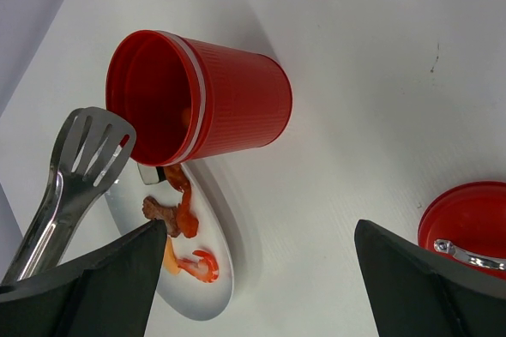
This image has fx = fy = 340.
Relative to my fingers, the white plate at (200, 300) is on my left.
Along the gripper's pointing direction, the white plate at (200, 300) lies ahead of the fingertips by 10 centimeters.
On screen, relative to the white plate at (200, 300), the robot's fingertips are higher.
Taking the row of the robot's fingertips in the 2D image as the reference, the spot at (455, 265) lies below it.
